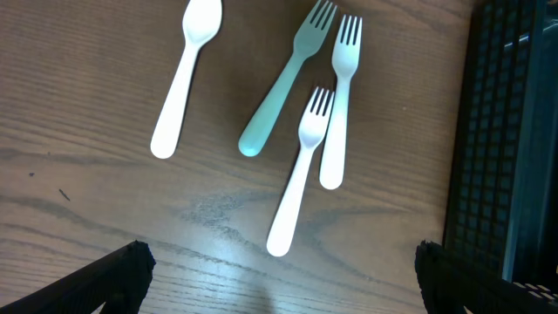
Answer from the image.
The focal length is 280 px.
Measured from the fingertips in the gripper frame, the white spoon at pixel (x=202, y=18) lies 7 centimetres left, 7 centimetres up and 22 centimetres forward.
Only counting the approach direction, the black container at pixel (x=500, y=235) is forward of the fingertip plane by 9 centimetres.
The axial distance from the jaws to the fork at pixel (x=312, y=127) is 18 centimetres.
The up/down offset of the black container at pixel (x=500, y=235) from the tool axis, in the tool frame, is 7 centimetres down.
